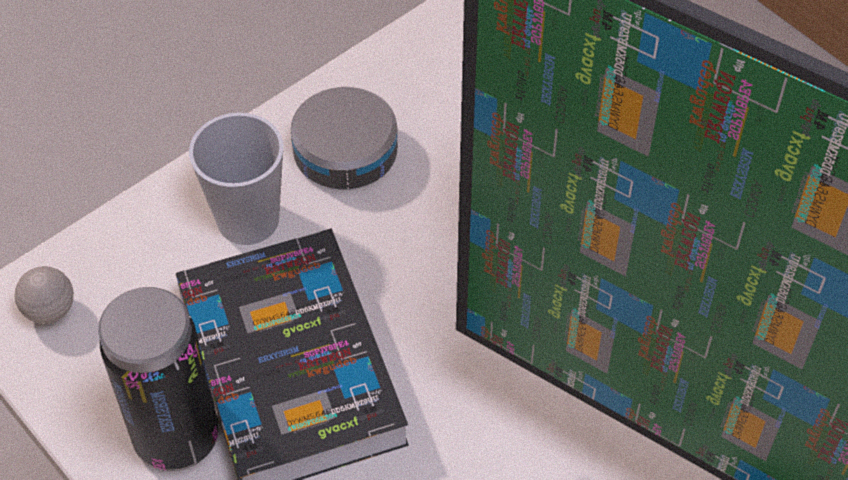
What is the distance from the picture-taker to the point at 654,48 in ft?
2.312

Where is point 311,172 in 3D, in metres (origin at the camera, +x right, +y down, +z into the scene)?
(-0.089, -0.053, 1.196)

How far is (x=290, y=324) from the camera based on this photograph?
3.597ft

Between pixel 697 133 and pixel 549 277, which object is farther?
pixel 549 277

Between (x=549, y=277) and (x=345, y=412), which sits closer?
(x=549, y=277)

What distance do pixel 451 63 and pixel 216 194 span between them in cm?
27.1

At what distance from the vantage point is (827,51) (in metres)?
2.318

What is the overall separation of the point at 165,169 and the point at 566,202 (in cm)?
48.0

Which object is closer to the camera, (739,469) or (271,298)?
(739,469)

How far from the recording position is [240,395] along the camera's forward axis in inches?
41.84

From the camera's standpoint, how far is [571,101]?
769 mm

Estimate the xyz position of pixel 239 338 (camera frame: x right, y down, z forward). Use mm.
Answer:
(-133, 71, 1090)

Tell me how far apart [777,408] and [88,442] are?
0.494m

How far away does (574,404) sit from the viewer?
109.4 cm

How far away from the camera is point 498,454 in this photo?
107.1 centimetres

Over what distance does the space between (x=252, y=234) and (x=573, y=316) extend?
0.334 metres

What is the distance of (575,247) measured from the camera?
86.3cm
